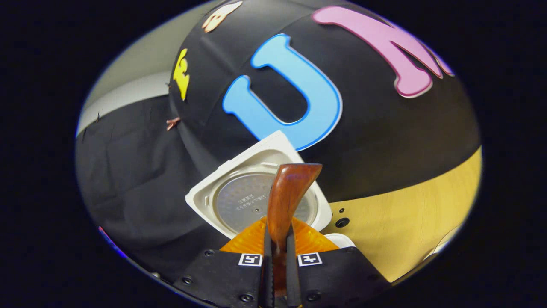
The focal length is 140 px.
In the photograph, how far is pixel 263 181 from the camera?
21.1cm

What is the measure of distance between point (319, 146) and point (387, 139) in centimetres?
18.3

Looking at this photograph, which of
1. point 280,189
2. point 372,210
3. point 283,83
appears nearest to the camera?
point 280,189

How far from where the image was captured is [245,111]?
38.1cm

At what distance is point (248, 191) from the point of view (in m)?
0.215

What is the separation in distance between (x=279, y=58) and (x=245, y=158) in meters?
0.268

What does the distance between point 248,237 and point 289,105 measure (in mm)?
309

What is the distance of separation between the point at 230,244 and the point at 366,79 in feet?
1.139

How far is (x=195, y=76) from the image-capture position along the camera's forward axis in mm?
394

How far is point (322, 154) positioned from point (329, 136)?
64mm

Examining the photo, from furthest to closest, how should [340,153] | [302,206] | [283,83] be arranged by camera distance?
[340,153] > [283,83] > [302,206]

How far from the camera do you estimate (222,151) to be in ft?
1.864

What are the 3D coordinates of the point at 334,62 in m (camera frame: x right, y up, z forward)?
(0.119, 0.219, 0.194)

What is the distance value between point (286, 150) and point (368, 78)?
0.239 m

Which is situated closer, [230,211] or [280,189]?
[280,189]

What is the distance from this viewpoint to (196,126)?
57.5cm

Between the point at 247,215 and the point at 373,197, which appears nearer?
the point at 247,215

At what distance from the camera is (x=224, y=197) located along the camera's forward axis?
217 mm

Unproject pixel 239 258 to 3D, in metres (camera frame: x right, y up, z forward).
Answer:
(-0.021, -0.068, 0.059)

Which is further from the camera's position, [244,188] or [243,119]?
[243,119]

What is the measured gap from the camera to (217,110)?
0.437 m

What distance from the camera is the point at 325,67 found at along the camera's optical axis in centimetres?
21.1

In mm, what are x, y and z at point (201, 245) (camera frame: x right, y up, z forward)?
(-284, -380, 365)
